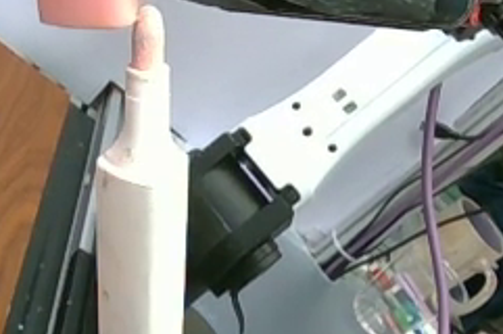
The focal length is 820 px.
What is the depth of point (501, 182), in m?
1.461
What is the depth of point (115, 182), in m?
0.105
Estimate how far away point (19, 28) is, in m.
0.771
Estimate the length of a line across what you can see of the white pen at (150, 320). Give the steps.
Actual span ≈ 1.2 cm
Opposite edges: (99, 320), (182, 320)
Span in pixels = 182 − 99 = 83 px
